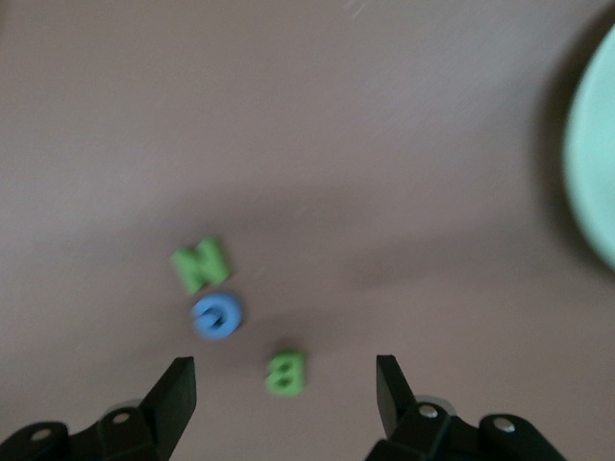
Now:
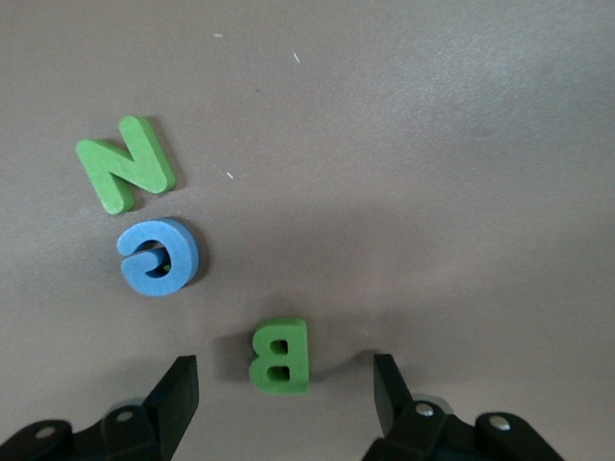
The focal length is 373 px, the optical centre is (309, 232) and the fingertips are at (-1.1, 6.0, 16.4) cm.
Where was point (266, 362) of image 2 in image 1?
[275, 377]
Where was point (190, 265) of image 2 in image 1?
[236, 322]
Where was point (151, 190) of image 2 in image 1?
[215, 280]
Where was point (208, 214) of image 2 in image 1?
[248, 293]
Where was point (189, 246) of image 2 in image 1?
[235, 310]
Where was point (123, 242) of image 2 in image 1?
[195, 309]
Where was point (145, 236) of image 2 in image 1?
[209, 305]
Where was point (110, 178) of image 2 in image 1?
[190, 274]
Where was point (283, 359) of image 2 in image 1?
[286, 376]
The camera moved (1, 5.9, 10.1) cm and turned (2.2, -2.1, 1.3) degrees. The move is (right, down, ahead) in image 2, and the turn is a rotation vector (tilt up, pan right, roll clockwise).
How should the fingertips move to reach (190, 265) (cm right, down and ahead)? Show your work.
Match in image 1: (236, 322)
Lens distortion: small
Corrected for the turn = (236, 322) rotated by (-2.2, 2.1, -1.3) degrees = (252, 338)
Disparity in y = 338 − 265 = 73 px
Pixels from centre = 338 − 232 = 106 px
Depth = (focal length × move down − pixels from centre × move ahead) / disparity = (373 × 5.9 − 106 × 10.1) / 73 = (2200.7 − 1070.6) / 73 = 1130.1 / 73 = 15.5 cm
Right of the camera = (x − centre x) × depth / focal length = (190 − 309) × 15.5 / 373 = -4.9 cm
Down from the camera = (y − centre y) × depth / focal length = (265 − 232) × 15.5 / 373 = 1.4 cm
Offset = (right, down, depth) − fingertips = (-4.9, 1.4, 15.5) − (-1.1, 6.0, 16.4) = (-3.8, -4.6, -0.9) cm
Between the fingers? no
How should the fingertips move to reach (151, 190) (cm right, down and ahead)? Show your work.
Match in image 1: (215, 280)
Lens distortion: small
Corrected for the turn = (215, 280) rotated by (-2.2, 2.1, -1.3) degrees = (230, 296)
Disparity in y = 296 − 190 = 106 px
Pixels from centre = 296 − 232 = 64 px
Depth = (focal length × move down − pixels from centre × move ahead) / disparity = (373 × 5.9 − 64 × 10.1) / 106 = (2200.7 − 646.4) / 106 = 1554.3 / 106 = 14.7 cm
Right of the camera = (x − centre x) × depth / focal length = (151 − 309) × 14.7 / 373 = -6.2 cm
Down from the camera = (y − centre y) × depth / focal length = (190 − 232) × 14.7 / 373 = -1.7 cm
Offset = (right, down, depth) − fingertips = (-6.2, -1.7, 14.7) − (-1.1, 6.0, 16.4) = (-5.1, -7.7, -1.7) cm
Between the fingers? no
